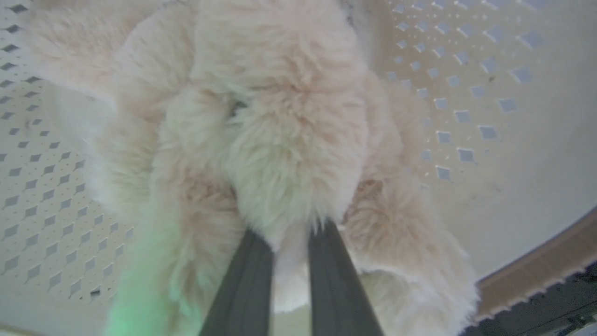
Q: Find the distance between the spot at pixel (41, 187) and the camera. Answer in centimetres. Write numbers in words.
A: Sixteen centimetres
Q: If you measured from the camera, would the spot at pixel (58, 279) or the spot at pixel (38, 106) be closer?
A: The spot at pixel (58, 279)
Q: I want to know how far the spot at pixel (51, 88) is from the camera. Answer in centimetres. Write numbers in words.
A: Seventeen centimetres
